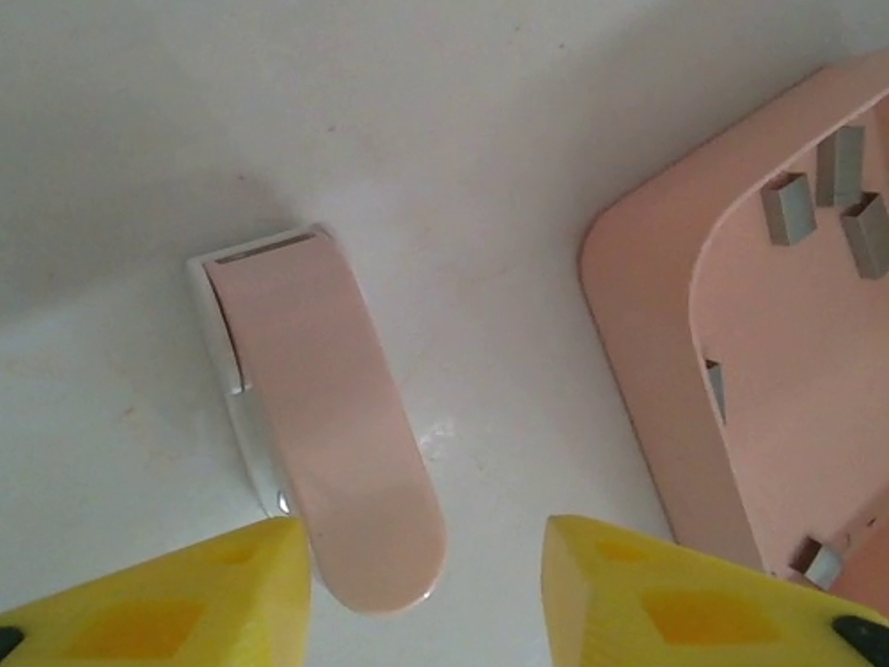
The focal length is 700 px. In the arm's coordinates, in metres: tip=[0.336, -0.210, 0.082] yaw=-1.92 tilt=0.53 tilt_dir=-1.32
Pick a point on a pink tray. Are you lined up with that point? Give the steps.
Pink tray: pixel (845, 444)
Spot straight below the gripper: (370, 492)
Gap right in the image: about 0.188 m
Gap up in the image: about -0.040 m (measured parallel to the ground, though from here the point appears above the landing spot)
Image right, in the arm's axes = (cos(yaw), sin(yaw)) = (cos(-1.92), sin(-1.92)) = (-0.342, -0.940)
Image up, in the arm's axes = (-sin(yaw), cos(yaw)) = (0.940, -0.342)
Move = gap right * image right + gap up * image up = 0.188 * (-0.342, -0.940) + (-0.040) * (0.940, -0.342) = (-0.102, -0.163) m
New position = tip + move = (0.336, -0.210) + (-0.102, -0.163) = (0.234, -0.373) m
Length of the move = sqrt((-0.102)^2 + (-0.163)^2) = 0.192 m
Lined up (within 0.02 m)? 0.192 >= 0.02, so no
